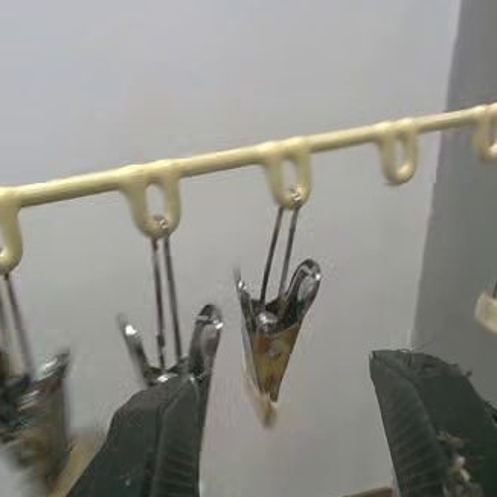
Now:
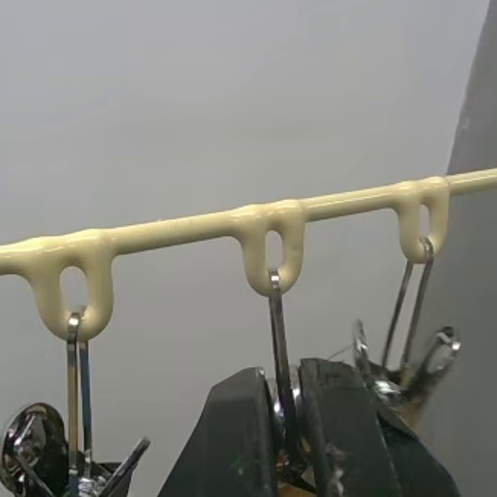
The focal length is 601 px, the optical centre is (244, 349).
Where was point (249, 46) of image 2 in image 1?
[229, 78]
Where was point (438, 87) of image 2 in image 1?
[417, 101]
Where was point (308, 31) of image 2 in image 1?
[285, 59]
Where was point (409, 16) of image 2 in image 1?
[381, 36]
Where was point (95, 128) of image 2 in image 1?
[88, 167]
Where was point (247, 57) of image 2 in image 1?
[228, 88]
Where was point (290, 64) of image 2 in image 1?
[270, 92]
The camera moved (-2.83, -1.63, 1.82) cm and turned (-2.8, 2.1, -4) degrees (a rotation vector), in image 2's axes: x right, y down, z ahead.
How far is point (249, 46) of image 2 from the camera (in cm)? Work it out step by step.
Match in image 1: (229, 78)
Lens distortion: small
Without the rotation = (229, 78) rotated by (2.8, -2.1, 4) degrees = (227, 40)
Shift in x = 227 − 249 = -22 px
Pixels from centre = 227 − 244 = -17 px
Depth = (focal length × move right − pixels from centre × move ahead) / shift = (601 × (-2.83) − (-17) × 1.82) / (-22) = (-1700.83 − (-30.94)) / (-22) = -1669.89 / (-22) = 75.9 cm
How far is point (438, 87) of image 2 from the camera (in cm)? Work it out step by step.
Match in image 1: (417, 101)
Lens distortion: small
Without the rotation = (417, 101) rotated by (2.8, -2.1, 4) degrees = (415, 81)
Shift in x = 415 − 438 = -23 px
Pixels from centre = 415 − 244 = 171 px
Depth = (focal length × move right − pixels from centre × move ahead) / shift = (601 × (-2.83) − 171 × 1.82) / (-23) = (-1700.83 − 311.22) / (-23) = -2012.05 / (-23) = 87.5 cm
